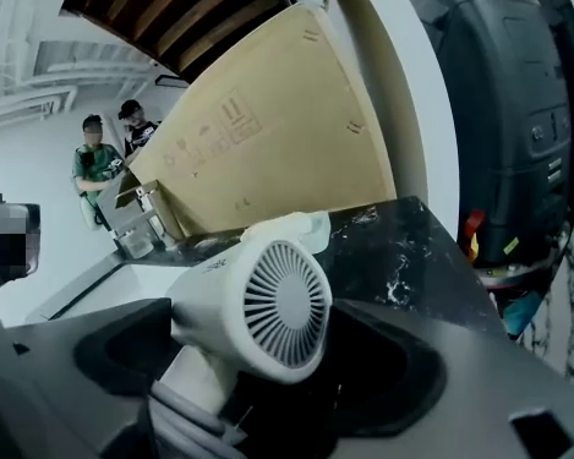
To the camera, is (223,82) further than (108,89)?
No

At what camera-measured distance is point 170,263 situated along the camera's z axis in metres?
0.342

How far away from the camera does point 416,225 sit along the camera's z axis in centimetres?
21.4

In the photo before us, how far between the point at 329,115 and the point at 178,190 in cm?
33.7

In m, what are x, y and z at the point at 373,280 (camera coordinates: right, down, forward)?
(0.083, 0.049, 0.173)

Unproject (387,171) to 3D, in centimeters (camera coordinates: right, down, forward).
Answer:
(15.6, -8.4, 26.5)

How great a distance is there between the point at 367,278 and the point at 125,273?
0.578m

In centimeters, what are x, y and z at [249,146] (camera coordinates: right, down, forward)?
(-5.5, -12.6, 25.8)

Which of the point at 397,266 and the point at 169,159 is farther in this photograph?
the point at 169,159

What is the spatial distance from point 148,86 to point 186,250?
3.343 metres

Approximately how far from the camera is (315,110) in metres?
0.211

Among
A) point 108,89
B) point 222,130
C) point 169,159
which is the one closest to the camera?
point 222,130

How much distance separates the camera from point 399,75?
12.43 inches

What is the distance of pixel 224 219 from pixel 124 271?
36.8 cm

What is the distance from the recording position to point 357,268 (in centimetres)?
19.2

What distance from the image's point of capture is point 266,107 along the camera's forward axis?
0.704 feet

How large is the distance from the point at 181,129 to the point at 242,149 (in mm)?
121

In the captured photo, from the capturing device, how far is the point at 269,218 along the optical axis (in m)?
0.348

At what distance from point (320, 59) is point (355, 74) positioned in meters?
0.051

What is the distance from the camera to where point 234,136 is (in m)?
0.250

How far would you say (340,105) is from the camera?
0.203 m

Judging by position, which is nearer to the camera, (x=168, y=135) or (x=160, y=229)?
(x=168, y=135)

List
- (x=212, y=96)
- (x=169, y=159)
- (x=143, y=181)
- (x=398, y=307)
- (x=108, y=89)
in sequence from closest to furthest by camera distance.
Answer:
(x=398, y=307) → (x=212, y=96) → (x=169, y=159) → (x=143, y=181) → (x=108, y=89)
